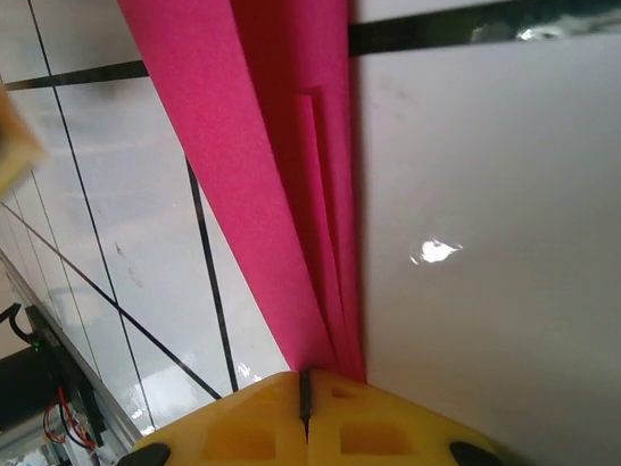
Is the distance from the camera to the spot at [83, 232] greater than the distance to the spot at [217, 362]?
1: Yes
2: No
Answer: 1
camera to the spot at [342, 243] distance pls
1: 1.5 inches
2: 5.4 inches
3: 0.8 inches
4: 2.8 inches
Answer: 4
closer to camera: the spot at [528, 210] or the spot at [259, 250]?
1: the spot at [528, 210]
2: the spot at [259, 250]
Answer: 1
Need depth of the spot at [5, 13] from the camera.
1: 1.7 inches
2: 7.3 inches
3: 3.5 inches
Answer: 2
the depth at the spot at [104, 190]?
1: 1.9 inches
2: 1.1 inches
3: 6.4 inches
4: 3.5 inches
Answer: 3
